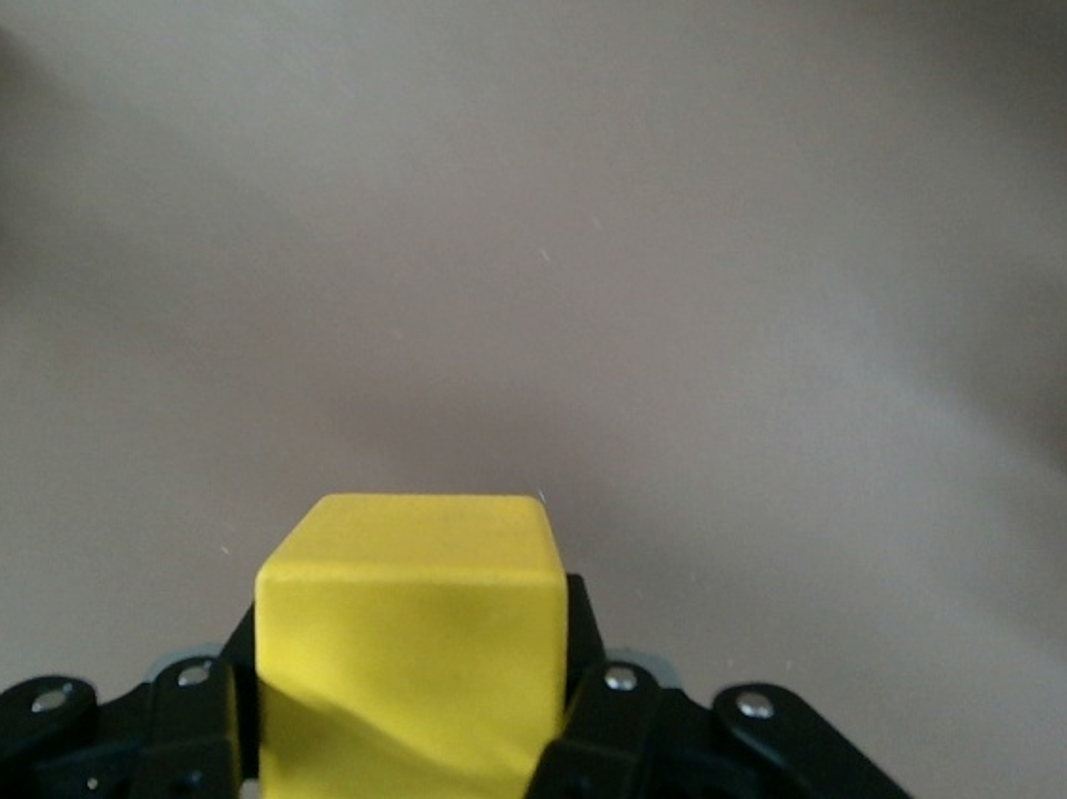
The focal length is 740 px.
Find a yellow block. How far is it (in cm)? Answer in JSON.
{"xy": [413, 609], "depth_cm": 11.6}
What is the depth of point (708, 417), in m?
0.444
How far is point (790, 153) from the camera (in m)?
0.420
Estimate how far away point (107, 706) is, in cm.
11.4
